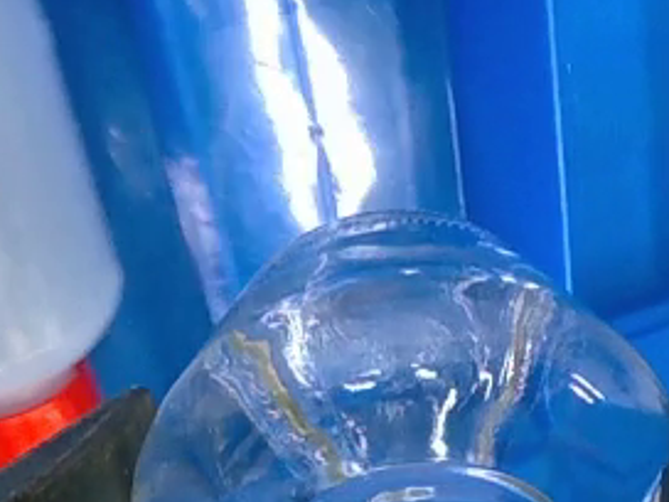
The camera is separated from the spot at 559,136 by 23.7cm.
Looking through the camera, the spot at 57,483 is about 10.8cm away.
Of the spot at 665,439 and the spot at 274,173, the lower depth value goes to the spot at 665,439.
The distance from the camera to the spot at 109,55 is 24.1cm.
